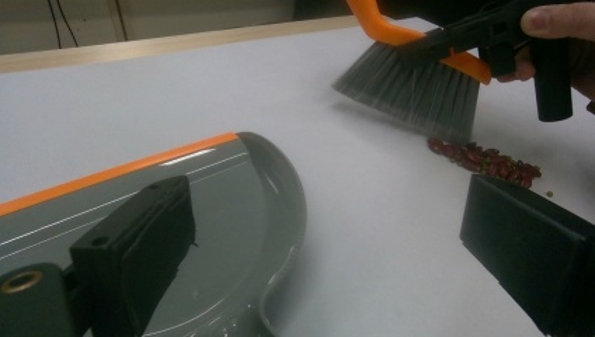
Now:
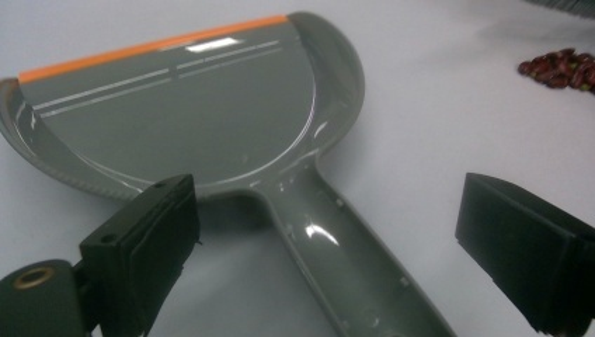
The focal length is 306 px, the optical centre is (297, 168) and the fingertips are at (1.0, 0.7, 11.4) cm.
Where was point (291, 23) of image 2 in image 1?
[240, 139]
